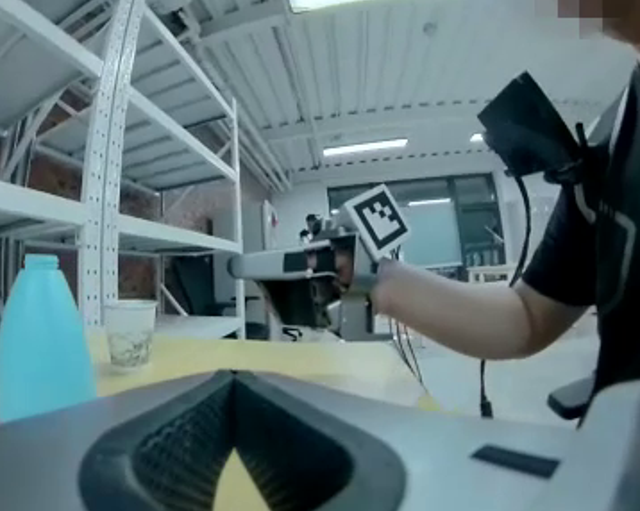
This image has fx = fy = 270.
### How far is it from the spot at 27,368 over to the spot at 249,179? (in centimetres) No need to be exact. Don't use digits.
Four hundred centimetres

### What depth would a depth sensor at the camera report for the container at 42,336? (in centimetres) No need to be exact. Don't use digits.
Eleven centimetres

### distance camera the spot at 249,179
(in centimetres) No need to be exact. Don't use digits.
Three hundred eighty-one centimetres

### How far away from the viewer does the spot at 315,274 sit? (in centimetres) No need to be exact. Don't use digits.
Twenty-six centimetres

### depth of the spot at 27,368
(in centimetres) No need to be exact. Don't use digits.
Ten centimetres

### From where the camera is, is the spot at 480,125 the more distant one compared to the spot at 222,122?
Yes

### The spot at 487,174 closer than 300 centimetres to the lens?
No

